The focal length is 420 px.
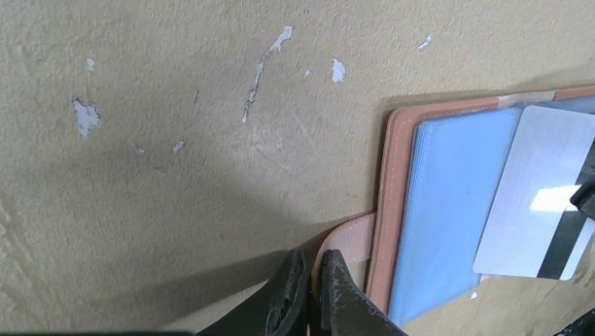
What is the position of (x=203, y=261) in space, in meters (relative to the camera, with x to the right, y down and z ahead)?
(-0.029, 0.030, 0.133)

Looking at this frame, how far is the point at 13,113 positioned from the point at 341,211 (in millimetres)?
100

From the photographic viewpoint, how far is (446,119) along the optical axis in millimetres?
154

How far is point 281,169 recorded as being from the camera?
13.5 cm

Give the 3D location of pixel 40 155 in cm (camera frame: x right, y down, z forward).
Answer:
(-5.9, -0.3, 10.3)

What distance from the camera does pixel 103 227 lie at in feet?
0.379

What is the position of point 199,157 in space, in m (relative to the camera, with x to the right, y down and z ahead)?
(-0.027, -0.003, 0.121)

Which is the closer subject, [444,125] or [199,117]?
[199,117]

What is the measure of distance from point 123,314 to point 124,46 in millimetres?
77

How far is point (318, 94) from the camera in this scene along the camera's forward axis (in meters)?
0.132

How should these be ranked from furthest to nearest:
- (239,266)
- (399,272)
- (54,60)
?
(399,272) > (239,266) > (54,60)

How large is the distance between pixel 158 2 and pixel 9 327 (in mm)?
91

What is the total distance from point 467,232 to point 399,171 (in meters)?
0.056

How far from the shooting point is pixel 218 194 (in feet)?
0.420

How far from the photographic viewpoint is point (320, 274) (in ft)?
0.370

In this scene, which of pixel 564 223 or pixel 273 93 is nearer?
pixel 273 93

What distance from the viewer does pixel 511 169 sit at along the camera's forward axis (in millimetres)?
179

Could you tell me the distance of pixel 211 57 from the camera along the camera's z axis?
11.3cm

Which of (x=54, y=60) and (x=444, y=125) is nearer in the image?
(x=54, y=60)

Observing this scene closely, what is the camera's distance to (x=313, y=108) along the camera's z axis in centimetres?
13.3

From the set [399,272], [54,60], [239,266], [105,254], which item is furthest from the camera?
[399,272]

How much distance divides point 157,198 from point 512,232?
16.0 cm

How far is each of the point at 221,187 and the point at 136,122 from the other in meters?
0.030
